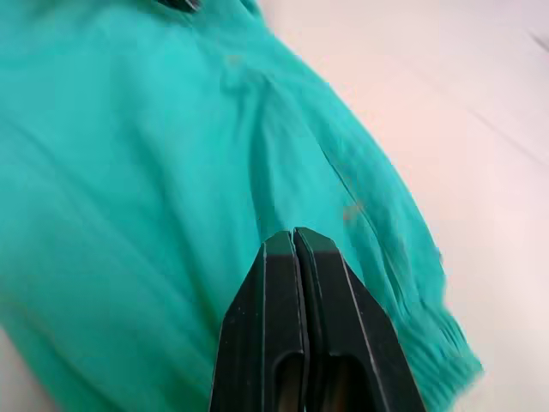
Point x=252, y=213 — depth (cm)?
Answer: 15 centimetres
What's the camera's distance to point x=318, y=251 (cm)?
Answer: 8 centimetres
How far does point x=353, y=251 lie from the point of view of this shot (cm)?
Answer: 15 centimetres
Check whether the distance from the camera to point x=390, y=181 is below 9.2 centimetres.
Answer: Nope
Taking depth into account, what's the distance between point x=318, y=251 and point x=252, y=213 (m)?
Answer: 0.07 metres
